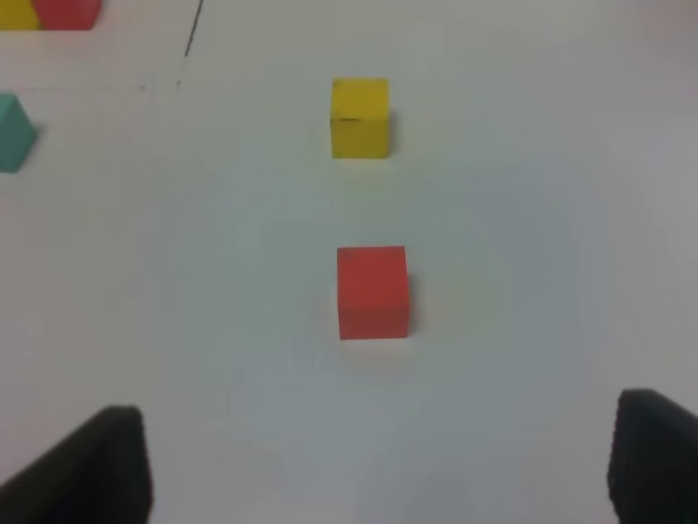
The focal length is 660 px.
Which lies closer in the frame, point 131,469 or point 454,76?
point 131,469

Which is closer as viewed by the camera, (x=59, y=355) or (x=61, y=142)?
(x=59, y=355)

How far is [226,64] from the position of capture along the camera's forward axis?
54.3 cm

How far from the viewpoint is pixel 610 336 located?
1.294ft

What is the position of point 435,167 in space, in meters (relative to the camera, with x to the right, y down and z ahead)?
(0.060, -0.068, 0.475)

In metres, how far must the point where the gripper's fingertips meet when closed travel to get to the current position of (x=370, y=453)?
0.244

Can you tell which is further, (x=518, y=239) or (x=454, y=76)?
(x=454, y=76)

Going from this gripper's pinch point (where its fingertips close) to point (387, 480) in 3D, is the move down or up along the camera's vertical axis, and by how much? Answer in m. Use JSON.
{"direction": "down", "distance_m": 0.083}

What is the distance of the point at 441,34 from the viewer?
566 mm

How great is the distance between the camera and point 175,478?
34.6cm

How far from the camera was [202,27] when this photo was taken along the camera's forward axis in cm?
57.3

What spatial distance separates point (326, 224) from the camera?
446 millimetres

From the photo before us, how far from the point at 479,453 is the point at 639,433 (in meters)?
0.255

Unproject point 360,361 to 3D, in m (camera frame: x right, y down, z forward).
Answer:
(0.005, 0.057, 0.386)

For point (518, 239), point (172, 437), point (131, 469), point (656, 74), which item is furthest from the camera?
point (656, 74)

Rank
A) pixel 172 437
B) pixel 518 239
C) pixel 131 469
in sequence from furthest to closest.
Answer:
pixel 518 239 > pixel 172 437 > pixel 131 469

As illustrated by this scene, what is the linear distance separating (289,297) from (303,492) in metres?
0.120

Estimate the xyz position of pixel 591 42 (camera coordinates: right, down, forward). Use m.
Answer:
(0.199, -0.183, 0.557)

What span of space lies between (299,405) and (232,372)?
0.044 meters

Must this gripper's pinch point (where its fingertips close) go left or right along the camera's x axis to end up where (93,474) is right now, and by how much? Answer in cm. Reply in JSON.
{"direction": "left", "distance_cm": 3.9}

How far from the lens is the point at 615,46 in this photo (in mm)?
553

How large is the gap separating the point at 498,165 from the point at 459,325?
138 millimetres

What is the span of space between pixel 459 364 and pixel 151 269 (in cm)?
20.2

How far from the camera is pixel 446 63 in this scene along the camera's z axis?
0.542 m

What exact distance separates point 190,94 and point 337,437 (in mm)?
303

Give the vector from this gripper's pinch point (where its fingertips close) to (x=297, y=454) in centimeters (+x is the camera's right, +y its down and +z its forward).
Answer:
(-3.1, 7.2, 23.3)

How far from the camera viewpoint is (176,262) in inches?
16.85
